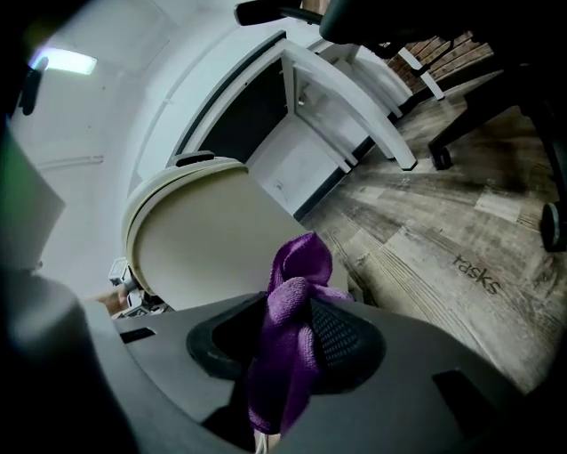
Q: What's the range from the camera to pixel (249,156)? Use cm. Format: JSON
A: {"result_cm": 107.0}
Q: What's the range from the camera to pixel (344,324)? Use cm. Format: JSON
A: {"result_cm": 5.6}
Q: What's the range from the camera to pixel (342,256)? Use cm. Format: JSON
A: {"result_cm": 44.0}
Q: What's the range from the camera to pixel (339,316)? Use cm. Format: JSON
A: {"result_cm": 6.2}
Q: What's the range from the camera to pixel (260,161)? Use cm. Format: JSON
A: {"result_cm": 112.6}
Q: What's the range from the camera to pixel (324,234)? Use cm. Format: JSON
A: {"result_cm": 67.3}
